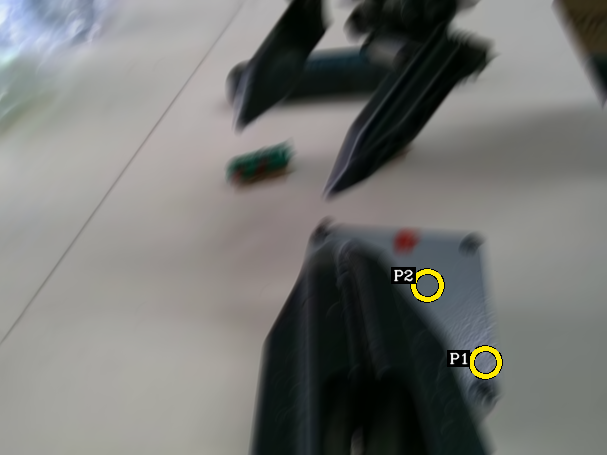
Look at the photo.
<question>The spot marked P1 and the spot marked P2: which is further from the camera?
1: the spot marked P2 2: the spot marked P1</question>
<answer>1</answer>
